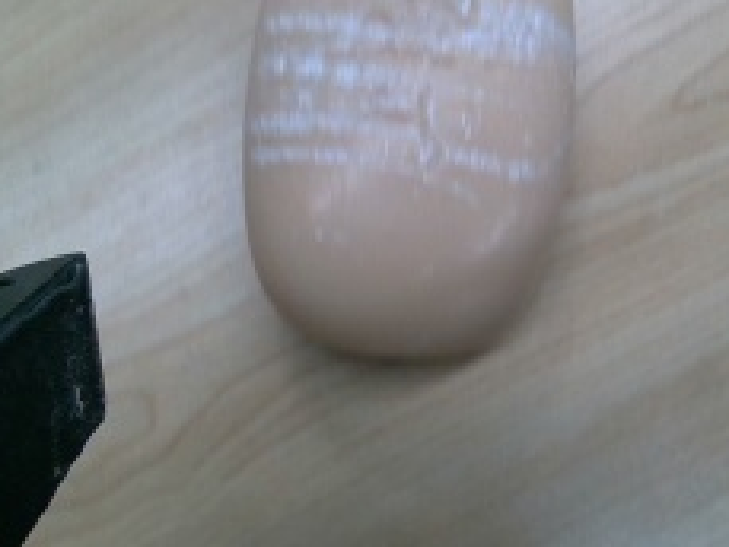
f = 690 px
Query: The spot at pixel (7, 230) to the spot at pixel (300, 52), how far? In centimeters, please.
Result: ~7.3 centimeters
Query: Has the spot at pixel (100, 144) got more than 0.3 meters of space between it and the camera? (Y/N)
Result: N
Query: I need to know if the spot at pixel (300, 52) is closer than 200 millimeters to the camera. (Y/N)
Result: Y
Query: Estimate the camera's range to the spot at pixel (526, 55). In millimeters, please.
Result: ~116 millimeters
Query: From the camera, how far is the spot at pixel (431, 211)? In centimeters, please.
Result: ~11.4 centimeters
